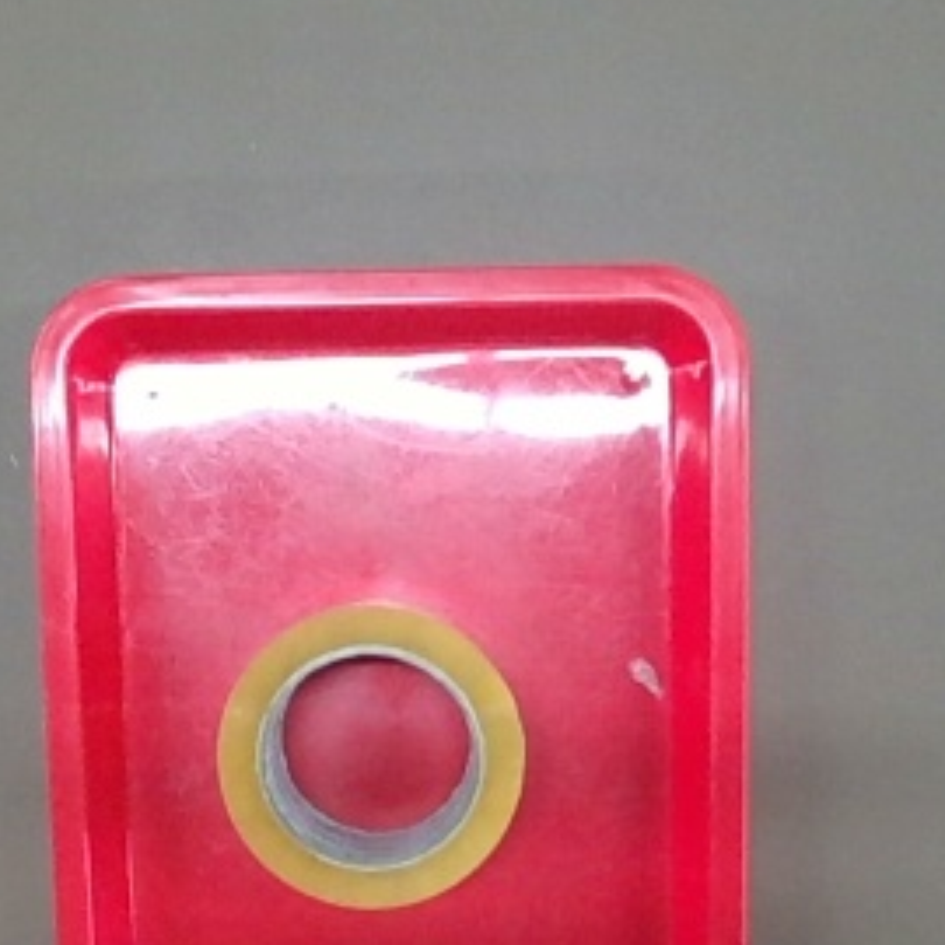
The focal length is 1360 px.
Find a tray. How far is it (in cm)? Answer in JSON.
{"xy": [89, 883], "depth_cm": 52.1}
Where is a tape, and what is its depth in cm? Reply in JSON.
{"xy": [372, 757], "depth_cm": 54.3}
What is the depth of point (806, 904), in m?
0.547
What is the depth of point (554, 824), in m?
0.544
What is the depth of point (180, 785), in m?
0.544
